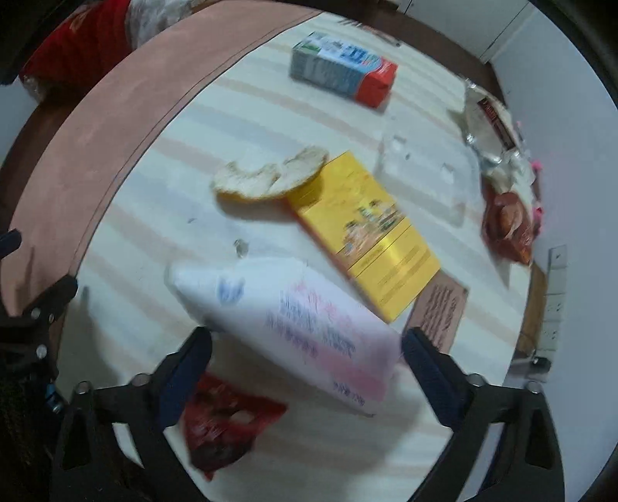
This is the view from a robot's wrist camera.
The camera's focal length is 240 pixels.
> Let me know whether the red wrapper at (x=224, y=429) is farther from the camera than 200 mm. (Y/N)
N
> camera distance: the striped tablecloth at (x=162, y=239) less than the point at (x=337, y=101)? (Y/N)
Y
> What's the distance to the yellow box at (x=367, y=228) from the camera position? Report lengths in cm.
approximately 14.6 cm
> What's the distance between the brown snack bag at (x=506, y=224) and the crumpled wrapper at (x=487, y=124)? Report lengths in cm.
approximately 10.7 cm
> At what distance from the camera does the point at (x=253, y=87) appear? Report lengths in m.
approximately 0.165 m
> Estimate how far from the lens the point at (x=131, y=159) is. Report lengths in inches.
approximately 5.6 in
